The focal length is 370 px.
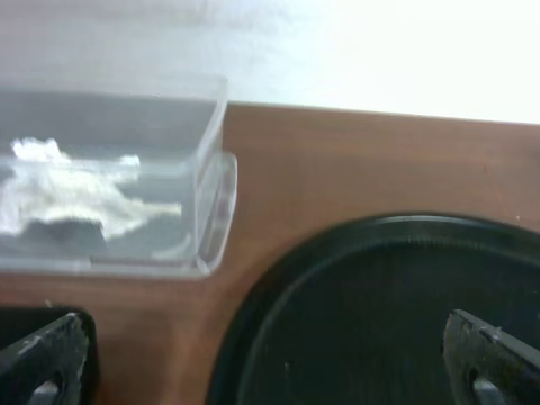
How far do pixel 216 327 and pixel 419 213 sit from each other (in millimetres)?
209

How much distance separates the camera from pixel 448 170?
436 millimetres

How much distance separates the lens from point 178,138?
402mm

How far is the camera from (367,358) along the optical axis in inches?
9.42

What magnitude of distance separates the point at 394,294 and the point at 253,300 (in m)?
0.110

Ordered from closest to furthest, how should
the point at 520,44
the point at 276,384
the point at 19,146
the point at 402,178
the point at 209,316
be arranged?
the point at 276,384, the point at 209,316, the point at 19,146, the point at 402,178, the point at 520,44

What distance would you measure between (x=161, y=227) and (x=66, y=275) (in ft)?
0.267

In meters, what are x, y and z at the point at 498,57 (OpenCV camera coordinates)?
(0.326, -0.206, 0.516)

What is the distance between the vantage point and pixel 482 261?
12.33 inches

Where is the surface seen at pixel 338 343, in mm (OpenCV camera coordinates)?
(46, 96, 247)

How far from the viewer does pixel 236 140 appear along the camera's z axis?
47.5 cm

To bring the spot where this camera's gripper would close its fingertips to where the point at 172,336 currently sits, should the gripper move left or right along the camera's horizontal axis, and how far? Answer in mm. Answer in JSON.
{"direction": "left", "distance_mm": 66}

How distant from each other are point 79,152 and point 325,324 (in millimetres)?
345

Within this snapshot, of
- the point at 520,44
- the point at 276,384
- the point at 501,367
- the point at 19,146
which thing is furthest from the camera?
the point at 520,44

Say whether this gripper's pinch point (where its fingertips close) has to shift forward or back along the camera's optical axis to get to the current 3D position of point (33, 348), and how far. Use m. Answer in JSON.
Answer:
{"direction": "back", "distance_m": 0.022}

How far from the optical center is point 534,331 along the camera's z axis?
26.0 cm

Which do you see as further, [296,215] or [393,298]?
[296,215]

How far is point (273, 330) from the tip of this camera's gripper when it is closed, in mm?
164

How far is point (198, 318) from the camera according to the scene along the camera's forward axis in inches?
10.30

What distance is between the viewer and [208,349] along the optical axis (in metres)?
0.243

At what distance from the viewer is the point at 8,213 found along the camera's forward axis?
0.961 feet

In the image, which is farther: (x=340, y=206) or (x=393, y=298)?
(x=340, y=206)

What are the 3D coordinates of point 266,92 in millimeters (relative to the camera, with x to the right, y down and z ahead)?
(-6, -168, 559)

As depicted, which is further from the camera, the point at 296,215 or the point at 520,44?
the point at 520,44

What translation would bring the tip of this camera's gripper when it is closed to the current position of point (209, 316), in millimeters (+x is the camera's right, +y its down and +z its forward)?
(-42, 48, 168)

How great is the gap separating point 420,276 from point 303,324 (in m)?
0.111

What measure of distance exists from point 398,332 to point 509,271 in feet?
0.416
